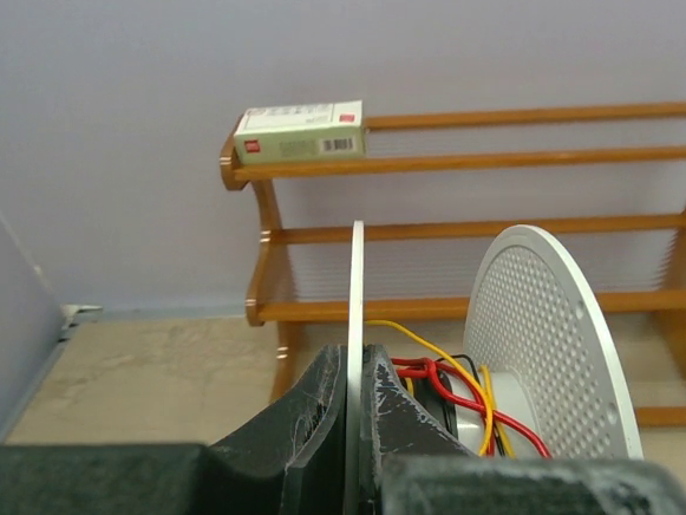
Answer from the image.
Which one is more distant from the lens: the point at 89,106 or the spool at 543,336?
The point at 89,106.

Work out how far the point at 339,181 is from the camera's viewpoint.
~0.613 m.

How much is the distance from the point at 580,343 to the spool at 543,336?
~0.025 m.

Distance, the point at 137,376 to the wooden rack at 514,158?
~0.535 m.

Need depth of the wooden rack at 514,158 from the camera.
~0.430 m.

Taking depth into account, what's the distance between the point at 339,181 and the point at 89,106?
~0.291 m.

